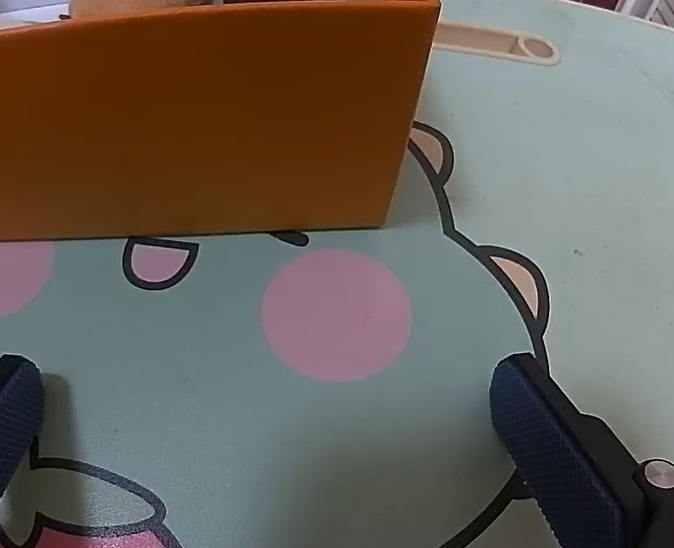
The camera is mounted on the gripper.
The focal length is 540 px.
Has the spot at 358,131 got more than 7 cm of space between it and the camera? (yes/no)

Yes.

